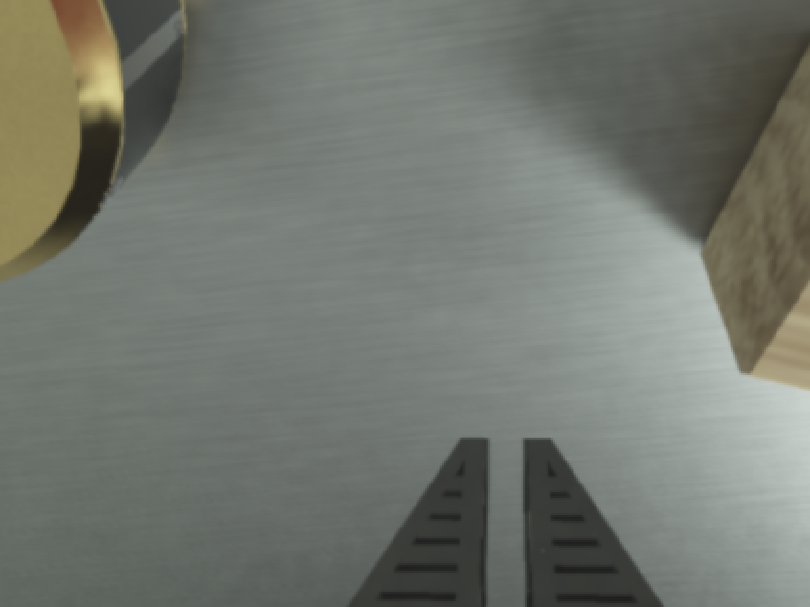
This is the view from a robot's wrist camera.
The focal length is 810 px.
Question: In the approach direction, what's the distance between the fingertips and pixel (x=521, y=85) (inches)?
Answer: Approximately 1.5 in

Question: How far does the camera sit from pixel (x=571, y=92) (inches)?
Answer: Approximately 5.6 in

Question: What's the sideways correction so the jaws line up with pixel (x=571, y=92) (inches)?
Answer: Right by 0.4 in

